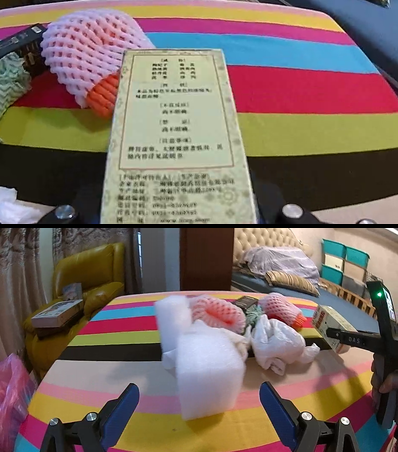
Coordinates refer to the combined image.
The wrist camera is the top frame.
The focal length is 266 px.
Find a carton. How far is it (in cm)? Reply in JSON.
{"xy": [176, 149], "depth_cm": 9.3}
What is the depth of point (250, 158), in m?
0.175
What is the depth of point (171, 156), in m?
0.091
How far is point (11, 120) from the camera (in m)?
0.194
